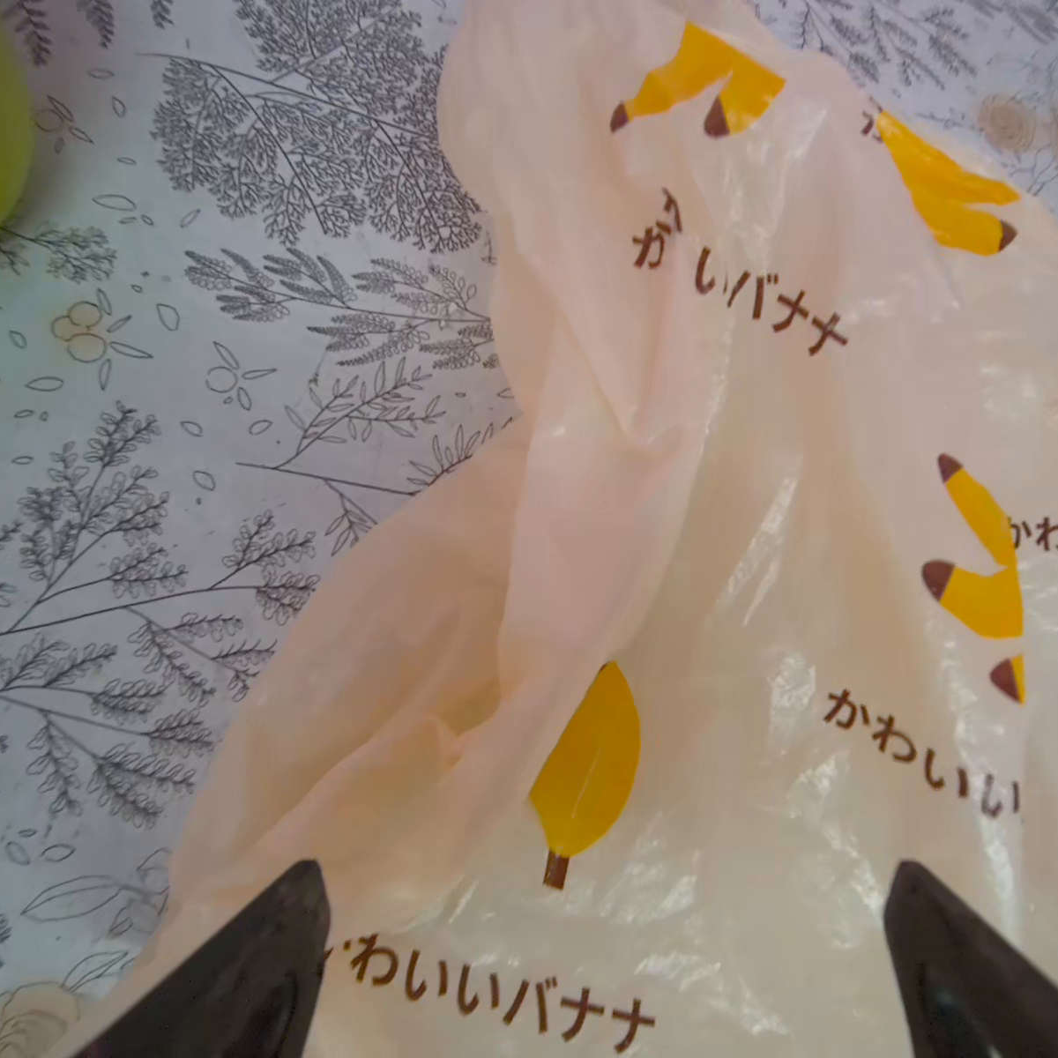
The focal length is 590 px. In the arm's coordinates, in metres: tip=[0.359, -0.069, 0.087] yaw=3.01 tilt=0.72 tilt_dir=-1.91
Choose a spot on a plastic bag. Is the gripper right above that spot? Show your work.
Plastic bag: pixel (965, 516)
Going straight down, the gripper lands at: (561, 824)
Gap right in the image: about 0.083 m
Gap up in the image: about 0.065 m
Image right, in the arm's axes = (cos(yaw), sin(yaw)) = (cos(3.01), sin(3.01)) = (-0.991, 0.131)
Image up, in the arm's axes = (-sin(yaw), cos(yaw)) = (-0.131, -0.991)
Move = gap right * image right + gap up * image up = 0.083 * (-0.991, 0.131) + 0.065 * (-0.131, -0.991) = (-0.091, -0.054) m
Goal = tip + move = (0.359, -0.069) + (-0.091, -0.054) = (0.268, -0.123) m
Distance to move = sqrt((-0.091)^2 + (-0.054)^2) = 0.106 m
Lined up (within 0.02 m)? 0.106 >= 0.02, so no
